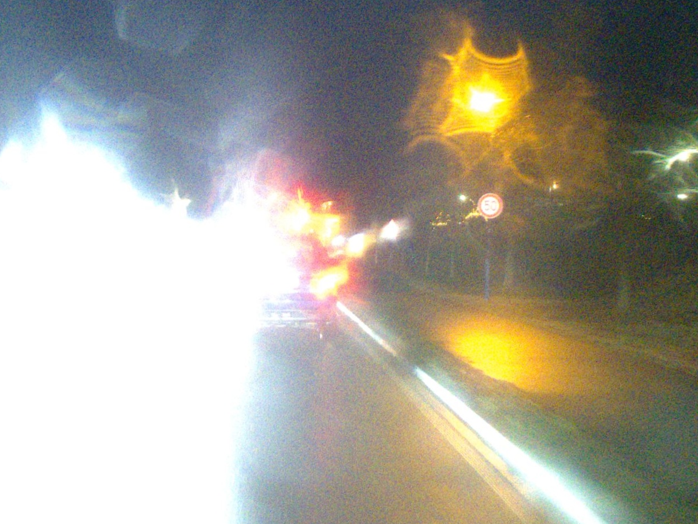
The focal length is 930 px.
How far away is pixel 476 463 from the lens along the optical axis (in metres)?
6.81

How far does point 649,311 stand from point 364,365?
12.0 meters

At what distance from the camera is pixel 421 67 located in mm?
23746

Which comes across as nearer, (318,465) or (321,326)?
(318,465)

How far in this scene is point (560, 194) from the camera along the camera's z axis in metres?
23.6

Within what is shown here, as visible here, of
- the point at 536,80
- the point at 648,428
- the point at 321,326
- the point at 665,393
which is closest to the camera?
the point at 648,428

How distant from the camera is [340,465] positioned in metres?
6.72

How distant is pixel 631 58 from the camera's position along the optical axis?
21482 millimetres

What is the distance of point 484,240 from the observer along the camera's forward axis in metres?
24.0

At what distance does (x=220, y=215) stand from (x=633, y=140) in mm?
13483

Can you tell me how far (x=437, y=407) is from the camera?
30.0 ft

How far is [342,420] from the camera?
8498 millimetres

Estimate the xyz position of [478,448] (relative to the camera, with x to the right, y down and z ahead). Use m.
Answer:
(1.01, 1.38, 7.36)

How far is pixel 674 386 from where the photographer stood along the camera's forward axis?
9.90 metres

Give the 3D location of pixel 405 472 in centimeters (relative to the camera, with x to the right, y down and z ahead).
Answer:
(39, 139, 656)

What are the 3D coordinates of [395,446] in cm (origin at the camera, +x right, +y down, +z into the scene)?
(36, 137, 733)

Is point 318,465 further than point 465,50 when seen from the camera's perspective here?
No

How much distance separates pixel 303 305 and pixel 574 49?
9.69m

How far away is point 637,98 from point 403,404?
14.5m

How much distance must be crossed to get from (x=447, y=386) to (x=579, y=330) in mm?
6806

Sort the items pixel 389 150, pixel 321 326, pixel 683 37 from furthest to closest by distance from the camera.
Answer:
pixel 389 150 → pixel 683 37 → pixel 321 326

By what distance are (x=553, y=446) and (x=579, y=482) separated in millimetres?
833

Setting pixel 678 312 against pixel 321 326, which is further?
pixel 678 312
